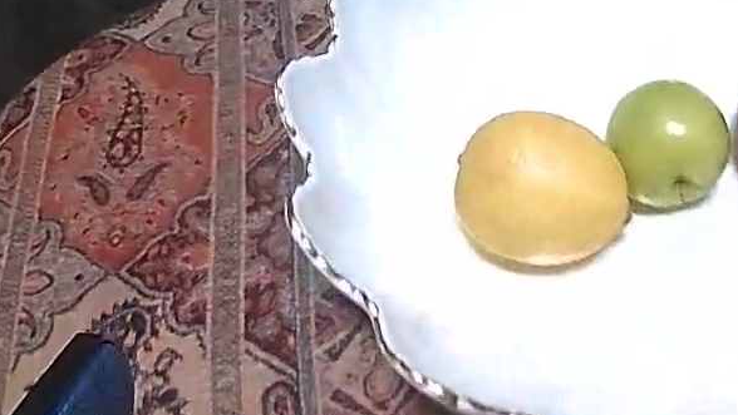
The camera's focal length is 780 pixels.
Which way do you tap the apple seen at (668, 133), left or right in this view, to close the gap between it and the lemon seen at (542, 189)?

left

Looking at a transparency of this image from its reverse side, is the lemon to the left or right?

left

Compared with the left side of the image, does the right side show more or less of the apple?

more

